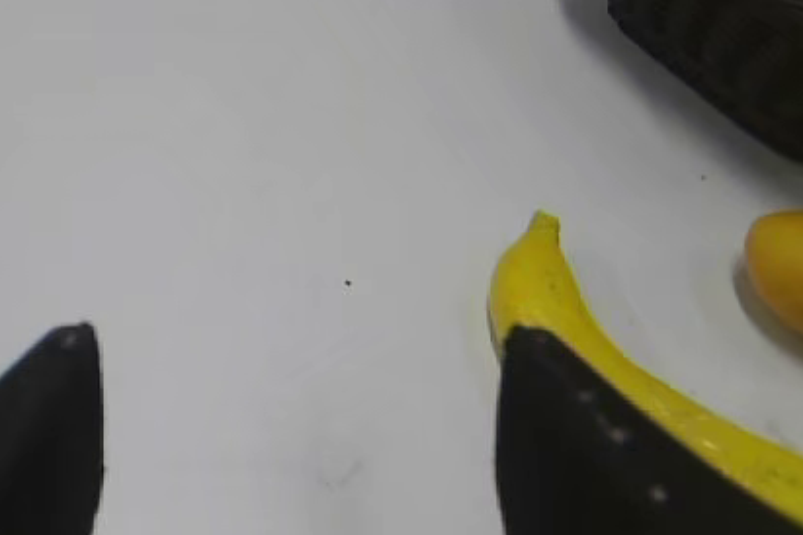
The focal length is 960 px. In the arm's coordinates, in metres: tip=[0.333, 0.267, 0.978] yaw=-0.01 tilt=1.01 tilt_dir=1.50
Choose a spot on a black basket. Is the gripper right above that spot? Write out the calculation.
Black basket: at (719, 16)
Where the gripper would land: below the image
Error right in the image ≈ 0.201 m
Error up in the image ≈ 0.253 m
Image right, in the arm's axes = (cos(yaw), sin(yaw)) = (cos(-0.01), sin(-0.01)) = (1.000, -0.010)
Image up, in the arm's axes = (-sin(yaw), cos(yaw)) = (0.010, 1.000)
Move = error right × image right + error up × image up = 0.201 × (1.000, -0.010) + 0.253 × (0.010, 1.000) = (0.204, 0.251) m
Goal = tip + move = (0.333, 0.267) + (0.204, 0.251) = (0.537, 0.518) m
Distance to move = √(0.204² + 0.251²) = 0.323 m
Lined up (within 0.02 m)? 0.323 ≥ 0.02, so no
